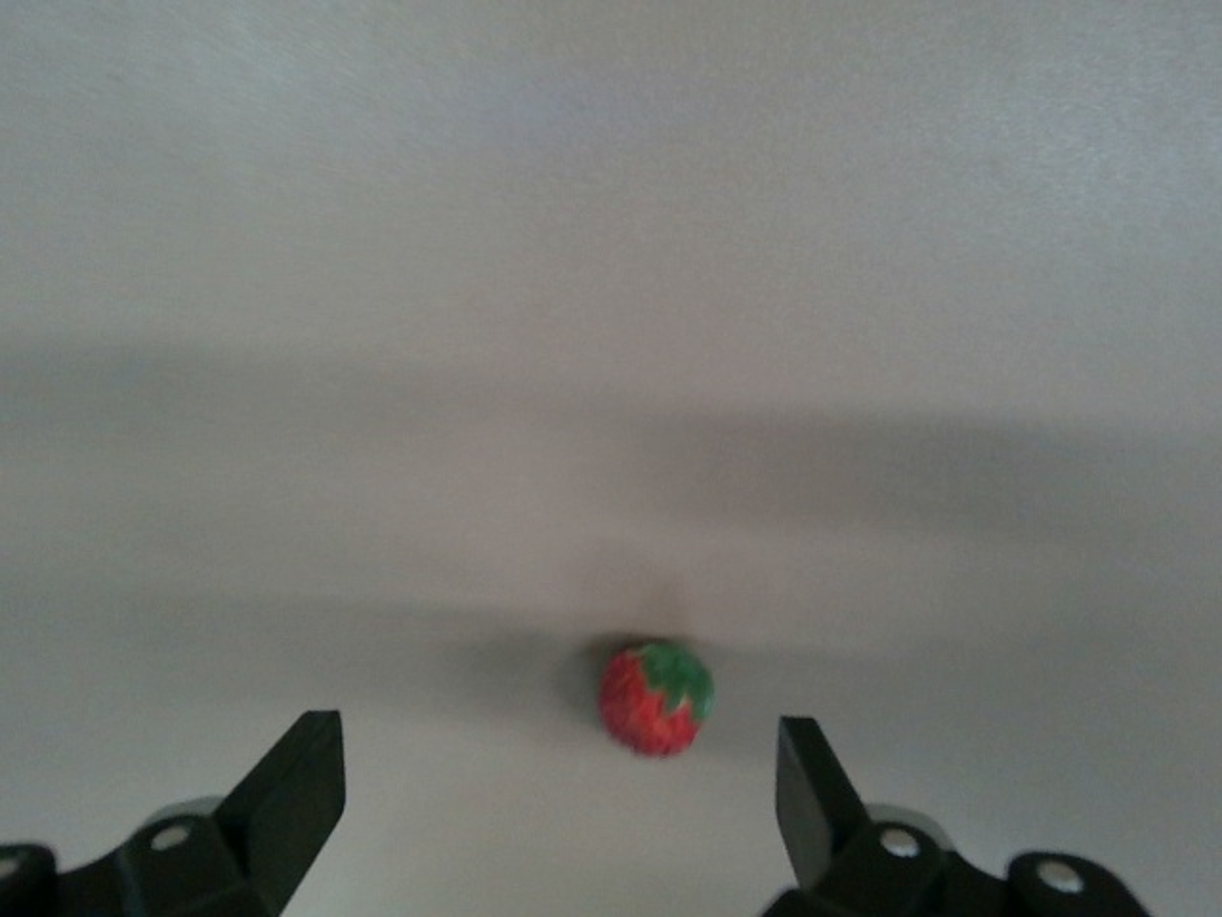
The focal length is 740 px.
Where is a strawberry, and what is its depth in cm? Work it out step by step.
Location: (655, 698)
Edges: (627, 744), (682, 647)
Span in the image = sqrt((682 - 627)**2 + (744 - 647)**2) = 112 px
Actual span ~ 3.2 cm
Distance = focal length * actual span / span in the image = 740 * 3.2 / 112 = 21.1 cm
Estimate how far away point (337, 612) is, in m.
0.225
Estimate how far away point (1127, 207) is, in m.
0.190
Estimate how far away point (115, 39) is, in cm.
18.1
